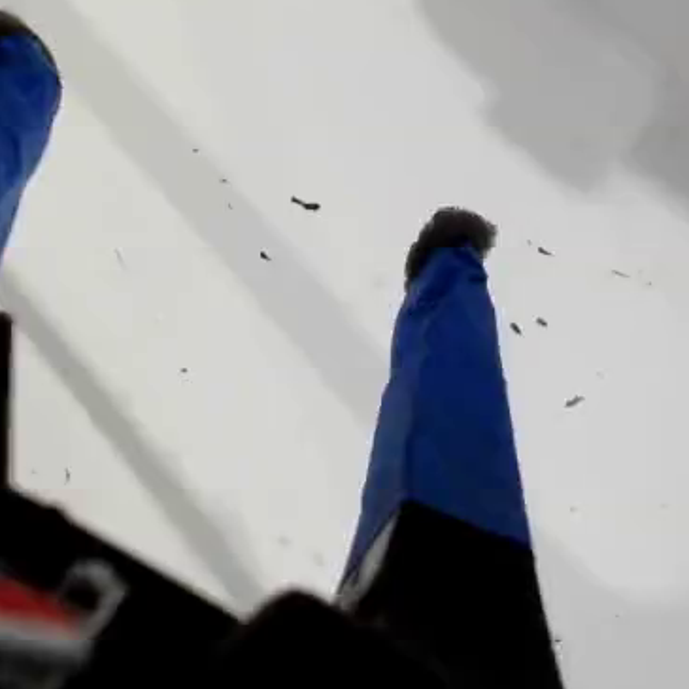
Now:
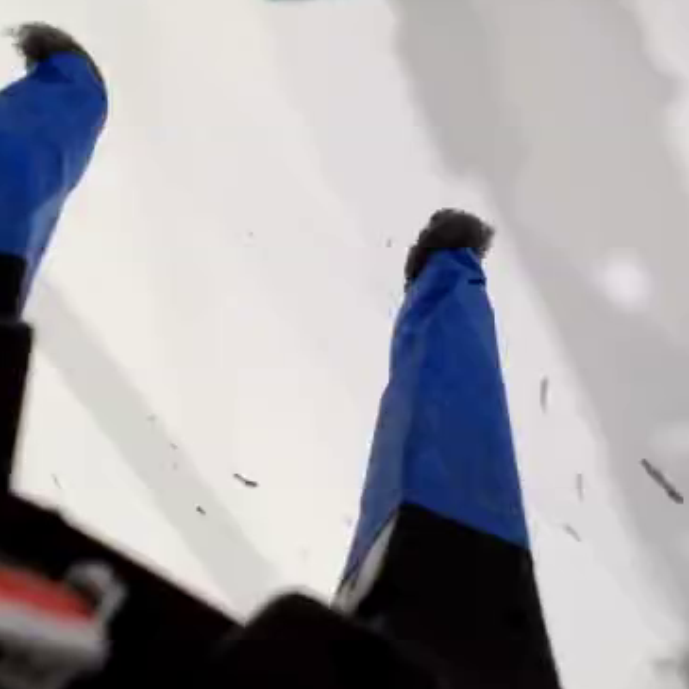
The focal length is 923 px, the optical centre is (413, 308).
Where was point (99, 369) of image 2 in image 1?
[138, 121]
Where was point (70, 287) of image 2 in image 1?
[88, 17]
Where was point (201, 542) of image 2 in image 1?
[283, 329]
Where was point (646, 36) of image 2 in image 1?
out of view
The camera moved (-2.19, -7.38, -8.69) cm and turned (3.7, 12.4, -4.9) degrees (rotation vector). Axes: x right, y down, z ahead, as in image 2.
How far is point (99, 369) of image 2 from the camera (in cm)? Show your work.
In image 1: (138, 121)
Lens distortion: small
Without the rotation = (138, 121) rotated by (-3.7, -12.4, 4.9) degrees = (-76, 135)
Parallax in y = 135 - 369 = -234 px
Pixels from centre = 135 - 308 = -173 px
Depth = (focal length * move down - pixels from centre * move ahead) / parallax = (923 * (-7.38) - (-173) * (-8.69)) / (-234) = (-6811.74 - 1503.37) / (-234) = -8315.11 / (-234) = 35.5 cm
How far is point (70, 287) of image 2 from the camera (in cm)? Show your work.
In image 1: (88, 17)
Lens distortion: small
Without the rotation = (88, 17) rotated by (-3.7, -12.4, 4.9) degrees = (-122, 17)
Parallax in y = 17 - 287 = -270 px
Pixels from centre = 17 - 308 = -291 px
Depth = (focal length * move down - pixels from centre * move ahead) / parallax = (923 * (-7.38) - (-291) * (-8.69)) / (-270) = (-6811.74 - 2528.79) / (-270) = -9340.53 / (-270) = 34.6 cm
